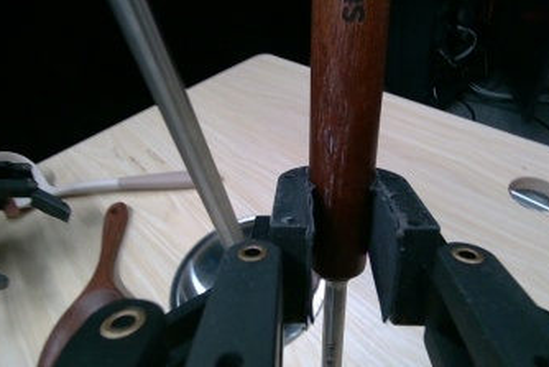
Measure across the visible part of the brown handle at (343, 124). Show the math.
True size ≈ 1.6 cm
Edges: (310, 124), (378, 126)
Apparent size = sqrt((378 - 310)^2 + (126 - 124)^2) = 68 px
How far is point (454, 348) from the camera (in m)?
0.067
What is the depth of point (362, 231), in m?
0.094
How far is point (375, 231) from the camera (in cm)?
9.0
